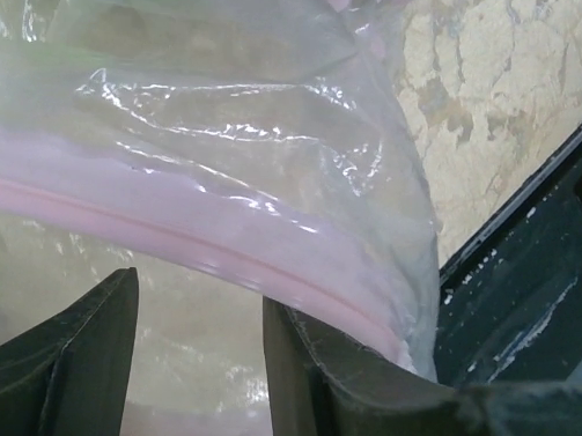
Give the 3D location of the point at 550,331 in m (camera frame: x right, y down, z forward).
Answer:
(0.170, 0.075, 0.359)

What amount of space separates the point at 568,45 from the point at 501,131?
9.1cm

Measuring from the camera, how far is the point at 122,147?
211 millimetres

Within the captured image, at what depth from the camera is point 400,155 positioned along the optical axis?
29.6cm

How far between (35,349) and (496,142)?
0.317 m

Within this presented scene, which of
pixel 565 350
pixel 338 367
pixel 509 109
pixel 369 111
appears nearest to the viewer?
pixel 338 367

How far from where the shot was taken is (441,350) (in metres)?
0.314

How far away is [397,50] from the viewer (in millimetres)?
292

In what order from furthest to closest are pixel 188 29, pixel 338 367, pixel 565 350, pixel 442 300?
pixel 565 350
pixel 442 300
pixel 188 29
pixel 338 367

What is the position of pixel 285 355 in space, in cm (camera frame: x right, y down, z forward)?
(-0.2, 2.8, 10.5)

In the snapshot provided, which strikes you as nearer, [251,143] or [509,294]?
[251,143]

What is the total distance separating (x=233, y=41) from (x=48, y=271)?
0.136 meters

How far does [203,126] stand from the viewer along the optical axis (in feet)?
0.751

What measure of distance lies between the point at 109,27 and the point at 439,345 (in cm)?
25.3

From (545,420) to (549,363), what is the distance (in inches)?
14.46

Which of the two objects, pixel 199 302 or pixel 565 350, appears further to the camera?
pixel 565 350

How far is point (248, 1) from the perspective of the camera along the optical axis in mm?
232

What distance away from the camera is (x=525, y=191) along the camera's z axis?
352mm

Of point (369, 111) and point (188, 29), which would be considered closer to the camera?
point (188, 29)

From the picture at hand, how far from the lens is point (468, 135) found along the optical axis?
32.4 cm

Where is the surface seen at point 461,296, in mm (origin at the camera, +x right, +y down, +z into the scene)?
(102, 48, 322)

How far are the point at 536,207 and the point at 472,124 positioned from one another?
0.077 metres

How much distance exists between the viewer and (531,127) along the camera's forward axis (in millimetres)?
354
